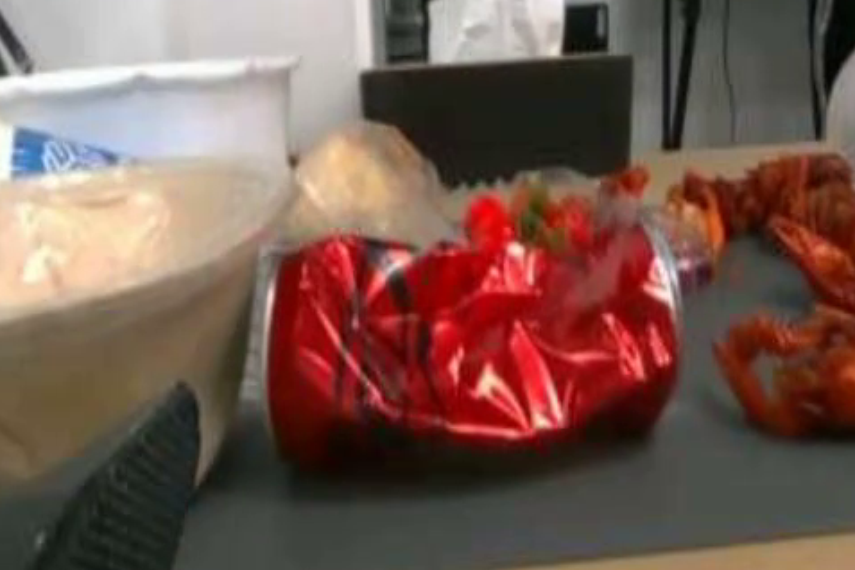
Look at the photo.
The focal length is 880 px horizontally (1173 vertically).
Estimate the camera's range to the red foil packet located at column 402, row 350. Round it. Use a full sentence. In camera coordinates, the red foil packet located at column 402, row 350 has a depth of 27 centimeters.
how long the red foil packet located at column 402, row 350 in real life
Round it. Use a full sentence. The actual length of the red foil packet located at column 402, row 350 is close to 13 centimeters.
